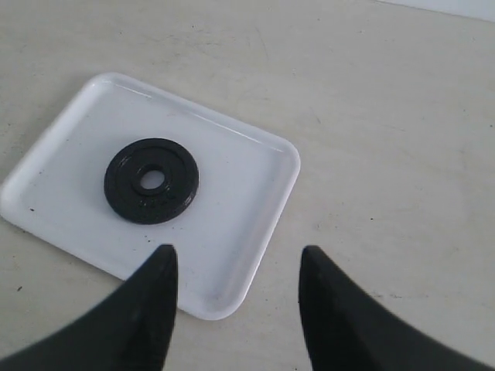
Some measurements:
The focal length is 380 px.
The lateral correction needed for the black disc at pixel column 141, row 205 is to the left.
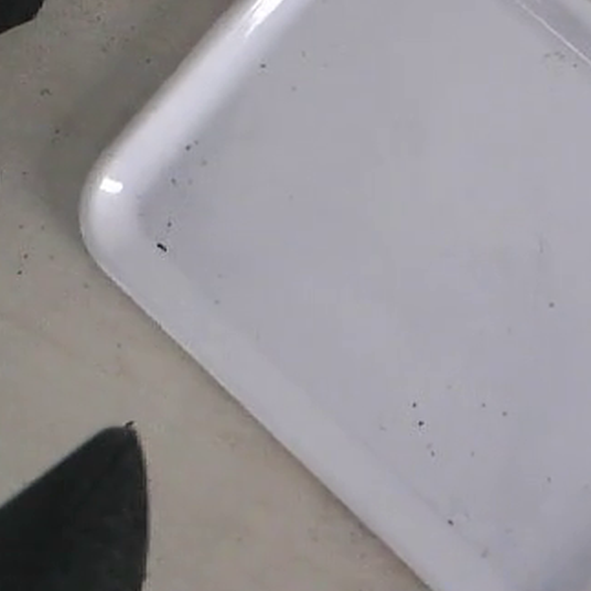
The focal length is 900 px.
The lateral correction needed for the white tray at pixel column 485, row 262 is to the right.
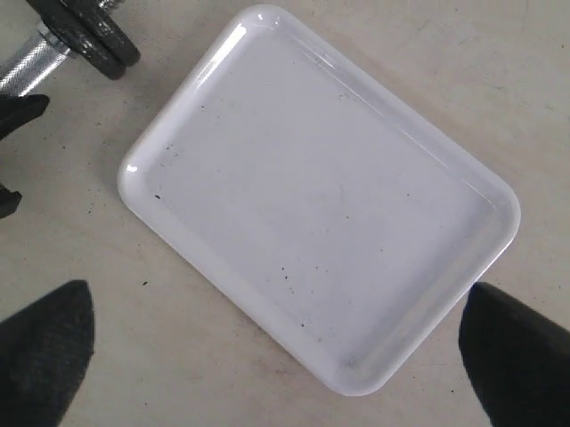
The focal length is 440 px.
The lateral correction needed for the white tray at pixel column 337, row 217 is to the right.
